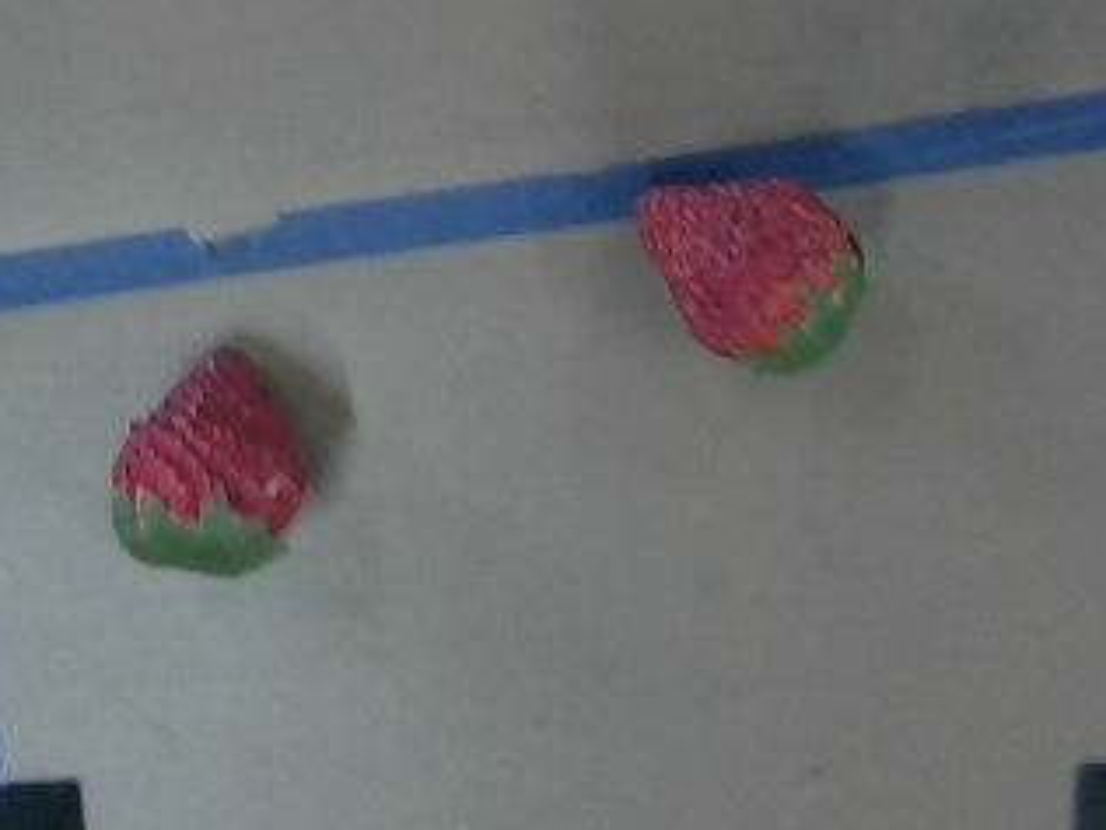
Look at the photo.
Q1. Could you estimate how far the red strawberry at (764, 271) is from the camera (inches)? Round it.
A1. approximately 10 in

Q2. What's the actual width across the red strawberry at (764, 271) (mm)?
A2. approximately 29 mm

